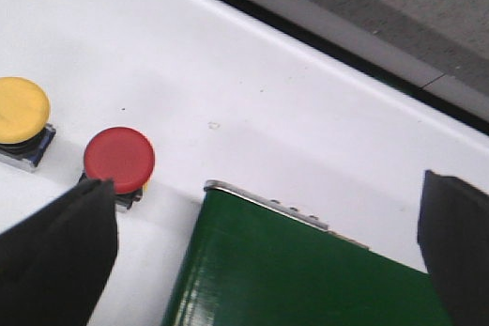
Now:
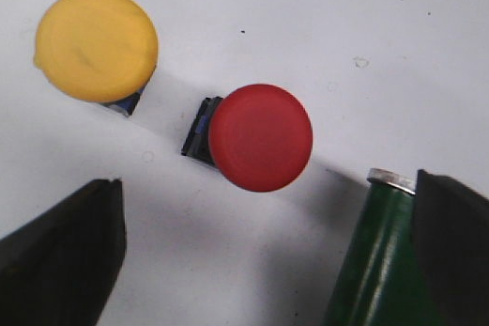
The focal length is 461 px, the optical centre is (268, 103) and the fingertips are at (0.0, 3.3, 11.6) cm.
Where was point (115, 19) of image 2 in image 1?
[21, 92]
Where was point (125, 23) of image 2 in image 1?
[27, 94]
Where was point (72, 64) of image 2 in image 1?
out of view
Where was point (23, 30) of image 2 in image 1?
out of view
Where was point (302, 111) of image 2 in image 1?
[147, 142]
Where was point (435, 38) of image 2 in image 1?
[268, 106]
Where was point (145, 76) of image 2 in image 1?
[40, 125]
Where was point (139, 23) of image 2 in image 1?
[37, 94]
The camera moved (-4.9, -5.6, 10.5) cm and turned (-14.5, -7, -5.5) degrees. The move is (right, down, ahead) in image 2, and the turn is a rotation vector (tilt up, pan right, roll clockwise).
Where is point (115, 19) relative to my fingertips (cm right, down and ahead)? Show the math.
Same point in image 1: (21, 92)
Lens distortion: small
Corrected for the turn = (21, 92) rotated by (14.5, 7, 5.5) degrees = (88, -45)
Parallax in y = -45 - 19 = -64 px
Pixels from centre = -45 - 103 = -148 px
Depth = (focal length * move down - pixels from centre * move ahead) / parallax = (461 * (-5.6) - (-148) * 10.5) / (-64) = (-2581.6 - (-1554)) / (-64) = -1027.6 / (-64) = 16.1 cm
Right of the camera = (x - centre x) * depth / focal length = (115 - 268) * 16.1 / 461 = -5.3 cm
Down from the camera = (y - centre y) * depth / focal length = (19 - 103) * 16.1 / 461 = -2.9 cm
Offset = (right, down, depth) - fingertips = (-5.3, -2.9, 16.1) - (0.0, 3.3, 11.6) = (-5.3, -6.2, 4.5) cm
Between the fingers? no
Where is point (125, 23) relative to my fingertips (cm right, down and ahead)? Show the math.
Same point in image 1: (27, 94)
Lens distortion: small
Corrected for the turn = (27, 94) rotated by (14.5, 7, 5.5) degrees = (94, -43)
Parallax in y = -43 - 23 = -66 px
Pixels from centre = -43 - 103 = -146 px
Depth = (focal length * move down - pixels from centre * move ahead) / parallax = (461 * (-5.6) - (-146) * 10.5) / (-66) = (-2581.6 - (-1533)) / (-66) = -1048.6 / (-66) = 15.9 cm
Right of the camera = (x - centre x) * depth / focal length = (125 - 268) * 15.9 / 461 = -4.9 cm
Down from the camera = (y - centre y) * depth / focal length = (23 - 103) * 15.9 / 461 = -2.8 cm
Offset = (right, down, depth) - fingertips = (-4.9, -2.8, 15.9) - (0.0, 3.3, 11.6) = (-4.9, -6.1, 4.3) cm
Between the fingers? no
